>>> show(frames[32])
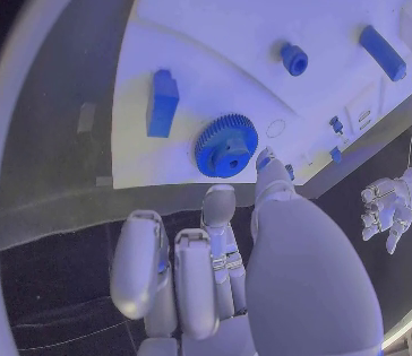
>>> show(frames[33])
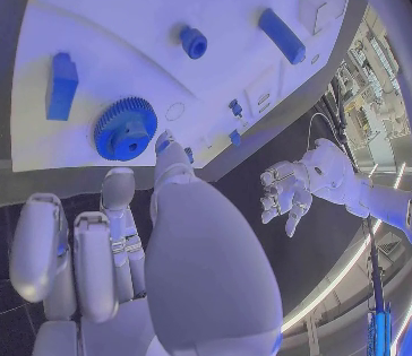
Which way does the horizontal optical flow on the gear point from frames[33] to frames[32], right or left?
Right.
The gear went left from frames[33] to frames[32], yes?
No.
